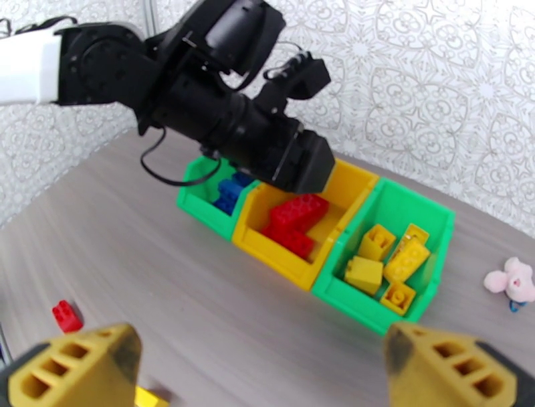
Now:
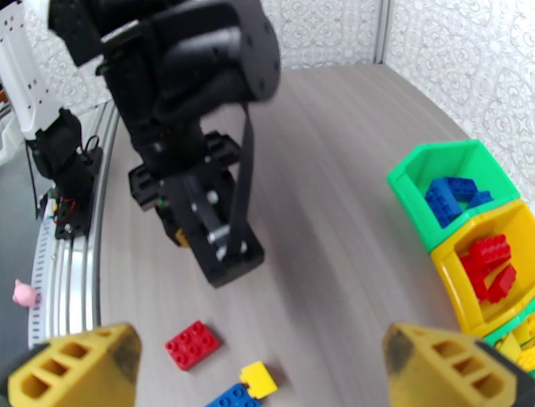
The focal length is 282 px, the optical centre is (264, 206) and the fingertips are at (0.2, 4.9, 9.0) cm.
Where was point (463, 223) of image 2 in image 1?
[242, 204]
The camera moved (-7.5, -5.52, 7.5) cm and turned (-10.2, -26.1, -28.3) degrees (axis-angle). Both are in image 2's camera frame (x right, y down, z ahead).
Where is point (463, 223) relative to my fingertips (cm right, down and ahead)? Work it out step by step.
Match in image 1: (242, 204)
Lens distortion: too large to triangulate
Depth ≈ 24.4 cm
Right of the camera ≈ 21.7 cm
Down from the camera ≈ 1.9 cm
From the fingertips = (right, down, depth) − fingertips = (21.7, 1.9, 24.4) − (0.2, 4.9, 9.0) = (21.5, -3.0, 15.4) cm
Would closing now pinch that exact spot? no
